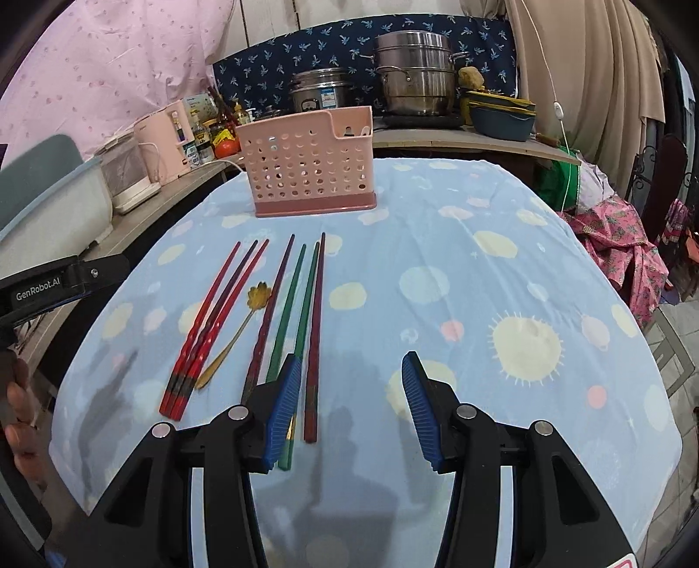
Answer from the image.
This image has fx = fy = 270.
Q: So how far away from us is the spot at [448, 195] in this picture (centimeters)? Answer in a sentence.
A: As far as I can tell, the spot at [448, 195] is 38.2 cm from the camera.
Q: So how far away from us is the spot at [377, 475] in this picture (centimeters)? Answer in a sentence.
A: As far as I can tell, the spot at [377, 475] is 13.0 cm from the camera.
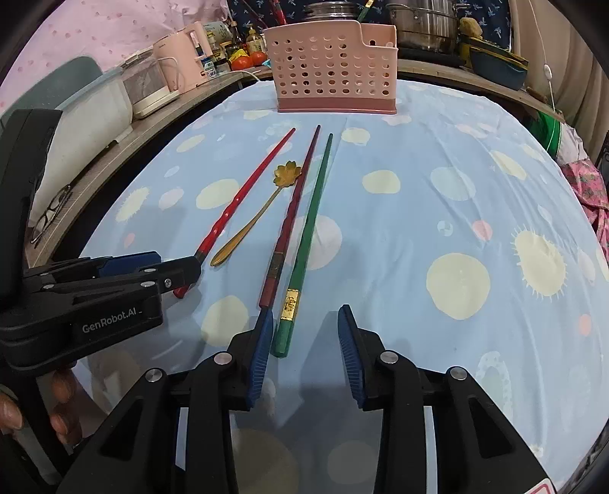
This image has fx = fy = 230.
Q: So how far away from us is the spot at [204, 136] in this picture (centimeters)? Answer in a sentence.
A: As far as I can tell, the spot at [204, 136] is 31.7 cm from the camera.
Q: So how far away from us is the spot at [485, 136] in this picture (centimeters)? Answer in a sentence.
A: As far as I can tell, the spot at [485, 136] is 22.7 cm from the camera.
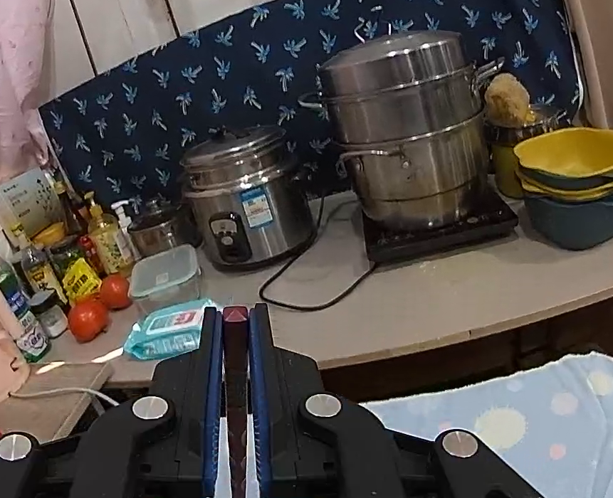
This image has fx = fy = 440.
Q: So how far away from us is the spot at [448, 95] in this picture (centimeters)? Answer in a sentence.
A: As far as I can tell, the spot at [448, 95] is 65.6 cm from the camera.
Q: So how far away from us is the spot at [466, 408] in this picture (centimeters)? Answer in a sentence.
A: As far as I can tell, the spot at [466, 408] is 47.8 cm from the camera.
